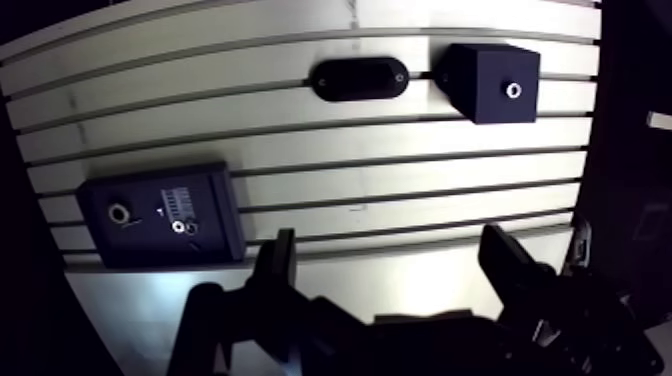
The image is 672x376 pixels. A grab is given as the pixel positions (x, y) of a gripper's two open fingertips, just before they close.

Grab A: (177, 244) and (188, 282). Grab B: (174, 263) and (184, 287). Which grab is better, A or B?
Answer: A

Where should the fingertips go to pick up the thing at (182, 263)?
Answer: [[170, 252], [179, 277]]

